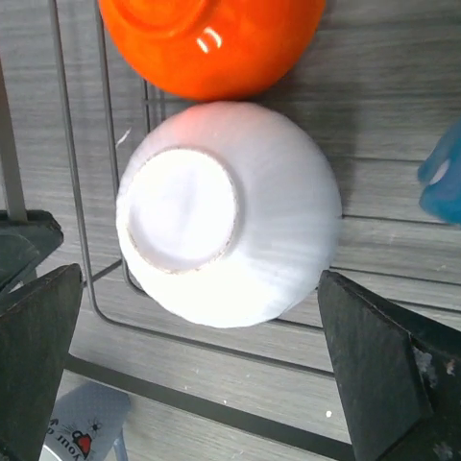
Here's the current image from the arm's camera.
* **depth of the orange bowl at (x=212, y=48):** 7 in.
* **gripper tip distance to the dish rack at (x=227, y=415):** 8 in.
* **the white bowl at (x=229, y=216) distance (gripper tips):** 1 in.
